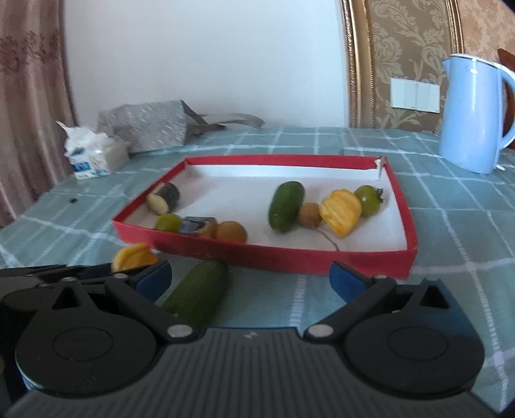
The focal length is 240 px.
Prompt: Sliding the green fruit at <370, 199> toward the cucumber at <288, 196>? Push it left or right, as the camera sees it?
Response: left

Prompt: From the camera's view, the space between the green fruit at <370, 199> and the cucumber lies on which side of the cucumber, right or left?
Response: right

